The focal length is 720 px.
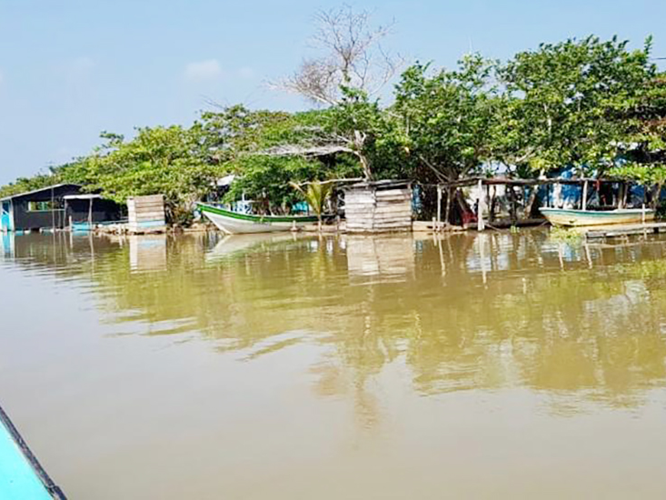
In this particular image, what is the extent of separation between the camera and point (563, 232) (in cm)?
1833

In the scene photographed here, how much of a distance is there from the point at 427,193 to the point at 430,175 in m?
0.96

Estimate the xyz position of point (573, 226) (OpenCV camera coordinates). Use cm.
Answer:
(664, -64, 1957)

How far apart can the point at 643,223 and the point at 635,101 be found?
3.24 meters

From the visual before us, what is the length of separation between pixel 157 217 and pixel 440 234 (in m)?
14.4

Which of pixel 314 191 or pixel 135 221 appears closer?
pixel 314 191

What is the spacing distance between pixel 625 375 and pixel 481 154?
1719 centimetres

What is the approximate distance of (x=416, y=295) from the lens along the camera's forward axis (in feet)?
29.6

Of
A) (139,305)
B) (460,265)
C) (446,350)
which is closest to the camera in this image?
(446,350)

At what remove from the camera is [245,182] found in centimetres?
2650

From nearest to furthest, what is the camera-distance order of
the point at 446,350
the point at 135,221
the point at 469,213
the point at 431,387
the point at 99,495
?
the point at 99,495 < the point at 431,387 < the point at 446,350 < the point at 469,213 < the point at 135,221

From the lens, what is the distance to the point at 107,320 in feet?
27.7

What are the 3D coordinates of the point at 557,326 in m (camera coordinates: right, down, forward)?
(2.11, 0.72, 6.68)

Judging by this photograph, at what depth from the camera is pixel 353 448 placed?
3.95 m

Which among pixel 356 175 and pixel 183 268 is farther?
pixel 356 175

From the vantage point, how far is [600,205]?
74.5 ft

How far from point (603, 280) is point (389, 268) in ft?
12.5

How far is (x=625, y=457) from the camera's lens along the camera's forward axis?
3576mm

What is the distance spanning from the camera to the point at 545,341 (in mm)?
6127

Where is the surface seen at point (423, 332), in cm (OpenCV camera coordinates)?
(86, 78, 678)

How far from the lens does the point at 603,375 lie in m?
5.00

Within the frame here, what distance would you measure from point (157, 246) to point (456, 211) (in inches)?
379
